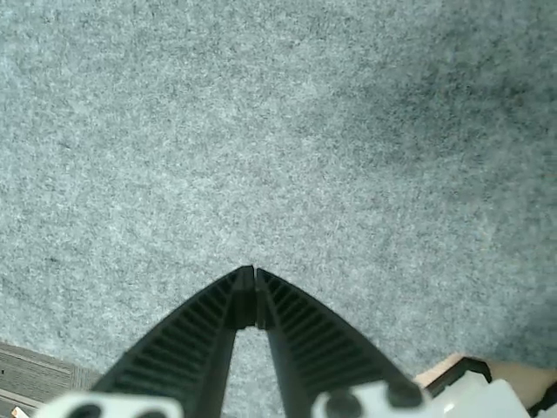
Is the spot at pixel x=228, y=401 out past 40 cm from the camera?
no

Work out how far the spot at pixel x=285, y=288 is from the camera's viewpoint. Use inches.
The spot at pixel x=285, y=288 sits about 4.5 in away.

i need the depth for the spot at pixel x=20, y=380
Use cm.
I'd estimate 123.0 cm.

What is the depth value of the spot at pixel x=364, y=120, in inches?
Close to 8.7 in.

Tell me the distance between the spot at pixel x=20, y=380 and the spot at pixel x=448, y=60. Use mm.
1492 mm

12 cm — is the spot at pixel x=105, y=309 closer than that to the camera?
no

